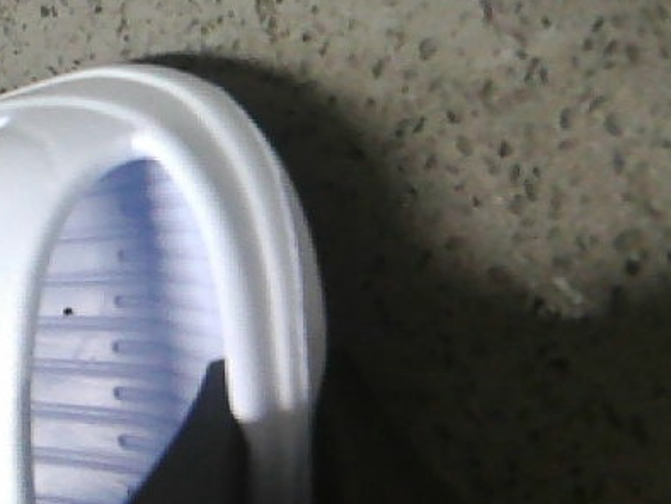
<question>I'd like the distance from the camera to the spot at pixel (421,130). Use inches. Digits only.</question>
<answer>5.0</answer>
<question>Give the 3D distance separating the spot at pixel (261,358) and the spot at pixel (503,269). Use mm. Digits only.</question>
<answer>42</answer>
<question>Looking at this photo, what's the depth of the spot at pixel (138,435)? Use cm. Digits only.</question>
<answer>14.6</answer>
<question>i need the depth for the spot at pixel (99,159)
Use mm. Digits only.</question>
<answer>124</answer>
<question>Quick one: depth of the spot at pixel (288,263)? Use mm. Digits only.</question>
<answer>107</answer>
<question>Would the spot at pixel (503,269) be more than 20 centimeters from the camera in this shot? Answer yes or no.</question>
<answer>No.</answer>
